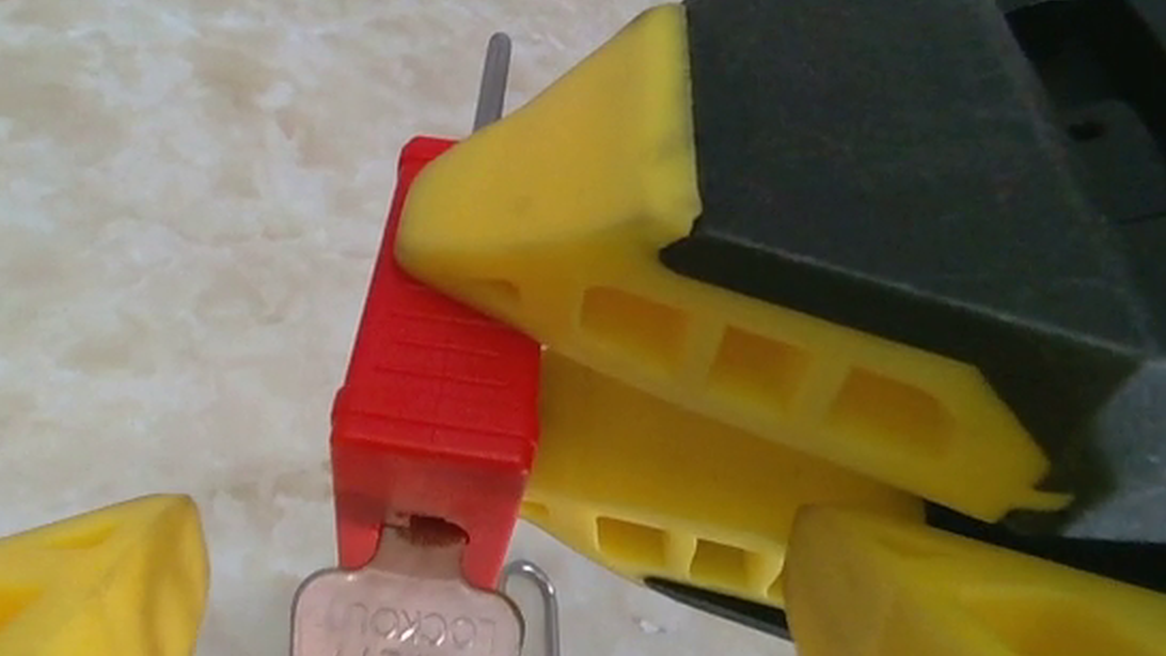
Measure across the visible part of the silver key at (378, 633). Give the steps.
Real size ~ 2.7 cm
Edges: (293, 633), (522, 633)
Apparent size = 522 - 293 = 229 px
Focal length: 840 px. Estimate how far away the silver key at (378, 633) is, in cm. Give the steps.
Depth = focal length * real size / apparent size = 840 * 2.7 / 229 = 9.9 cm
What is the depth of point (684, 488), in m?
0.09
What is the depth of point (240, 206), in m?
0.39
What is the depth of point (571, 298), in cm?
7.9
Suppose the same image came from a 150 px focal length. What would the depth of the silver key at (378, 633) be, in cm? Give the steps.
Depth = focal length * real size / apparent size = 150 * 2.7 / 229 = 1.8 cm
